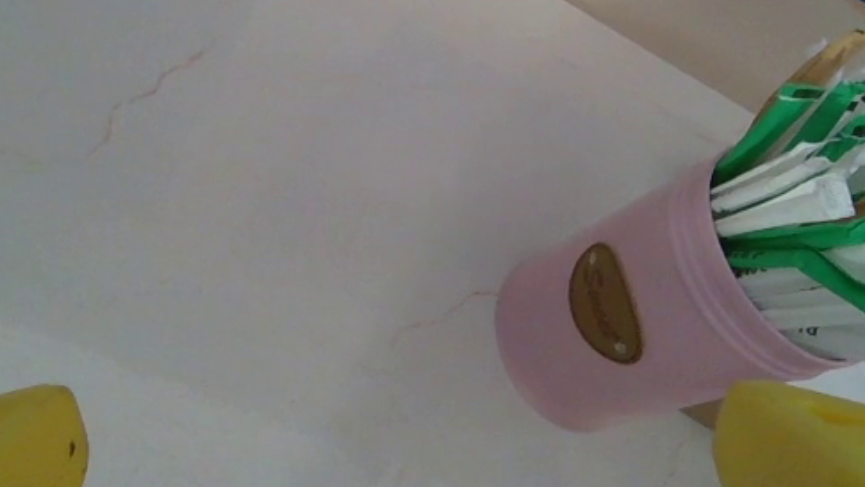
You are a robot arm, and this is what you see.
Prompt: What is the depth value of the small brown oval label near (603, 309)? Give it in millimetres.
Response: 331

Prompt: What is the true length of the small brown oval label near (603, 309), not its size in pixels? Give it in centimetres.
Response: 5.3

